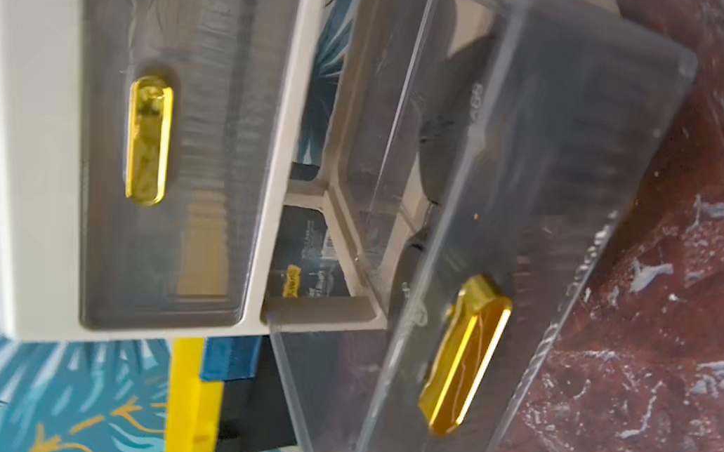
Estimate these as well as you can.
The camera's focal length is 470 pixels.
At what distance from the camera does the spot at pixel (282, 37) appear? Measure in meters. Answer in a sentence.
In this image, the depth of the spot at pixel (282, 37) is roughly 0.199m.
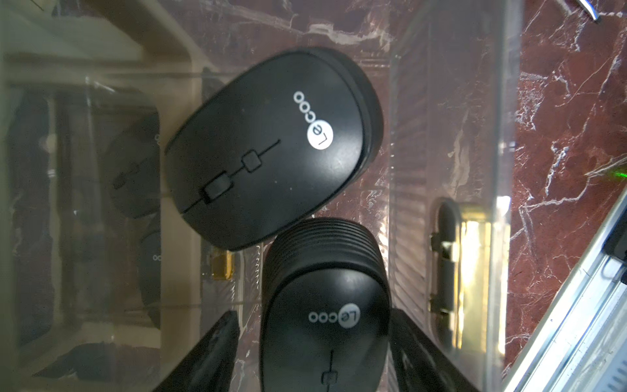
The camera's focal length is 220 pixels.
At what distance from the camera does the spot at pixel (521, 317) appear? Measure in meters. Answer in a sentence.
In this image, the depth of the spot at pixel (521, 317) is roughly 0.275m.
